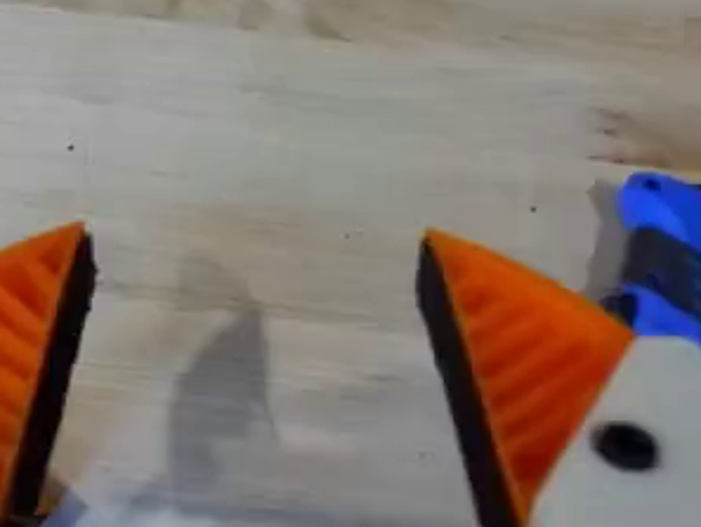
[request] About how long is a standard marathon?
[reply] A standard marathon is about 42.2 kilometres long.
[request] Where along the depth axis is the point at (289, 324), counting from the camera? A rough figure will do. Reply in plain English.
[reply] Around 0.40 m.
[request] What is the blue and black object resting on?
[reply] It is resting on the wooden surface.
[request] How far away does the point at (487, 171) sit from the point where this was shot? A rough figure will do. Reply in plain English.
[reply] It's roughly 0.43 m from the lens.
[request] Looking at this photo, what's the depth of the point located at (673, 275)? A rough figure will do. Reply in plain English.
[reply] About 0.39 m.
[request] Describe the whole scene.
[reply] Two orange gripper fingers with dark inner faces point over a light wooden surface, and nothing is held between them. A blue object with a black band lies at the right edge, partly out of view. A grey shadow falls on the wood between the fingers.
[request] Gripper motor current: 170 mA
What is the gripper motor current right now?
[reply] 170 mA
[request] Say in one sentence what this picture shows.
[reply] It shows the orange and black fingers of an open gripper above a pale wooden surface, with part of a blue and black object at the right.
